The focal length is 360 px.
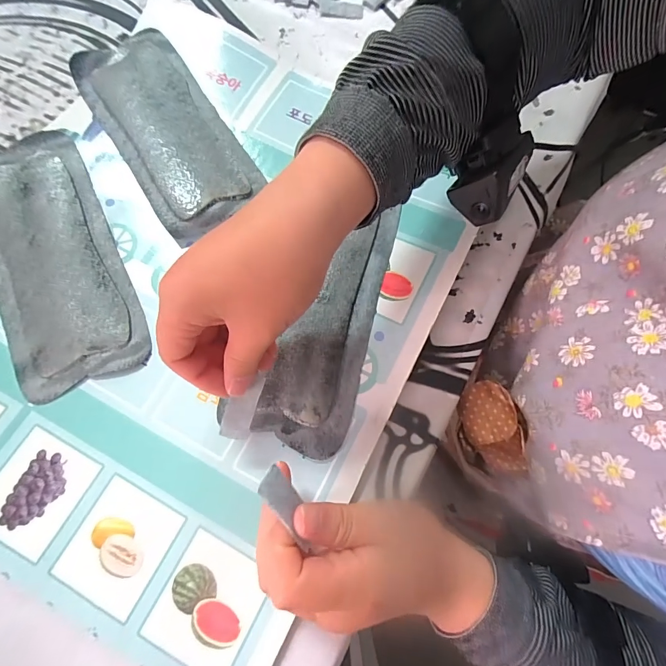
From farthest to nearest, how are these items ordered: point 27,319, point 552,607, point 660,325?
point 27,319
point 552,607
point 660,325

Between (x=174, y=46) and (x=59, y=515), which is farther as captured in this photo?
(x=174, y=46)

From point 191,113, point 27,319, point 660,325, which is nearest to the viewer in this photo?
point 660,325

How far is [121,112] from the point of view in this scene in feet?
1.100

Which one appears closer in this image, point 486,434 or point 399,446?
point 399,446

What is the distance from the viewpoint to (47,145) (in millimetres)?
326

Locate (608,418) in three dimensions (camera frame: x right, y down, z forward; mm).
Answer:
(162, 50, 213)

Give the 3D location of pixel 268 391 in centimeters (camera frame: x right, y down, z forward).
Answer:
(-4.8, 4.3, 26.8)

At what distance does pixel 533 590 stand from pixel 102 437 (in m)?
0.309

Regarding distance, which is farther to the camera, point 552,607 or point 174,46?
point 174,46

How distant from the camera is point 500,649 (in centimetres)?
21.0

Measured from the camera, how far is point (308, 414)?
262 mm

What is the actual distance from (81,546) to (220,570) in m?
0.095

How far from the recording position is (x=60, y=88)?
0.370 m

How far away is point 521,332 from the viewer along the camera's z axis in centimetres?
31.2

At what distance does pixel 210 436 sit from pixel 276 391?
0.057 metres

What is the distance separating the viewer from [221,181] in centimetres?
31.5

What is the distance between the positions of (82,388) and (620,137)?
1220 mm

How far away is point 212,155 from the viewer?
32.4cm

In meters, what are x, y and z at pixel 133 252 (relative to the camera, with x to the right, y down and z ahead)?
(-0.172, -0.070, 0.313)

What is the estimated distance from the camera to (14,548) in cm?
23.9

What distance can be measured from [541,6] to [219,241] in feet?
0.717
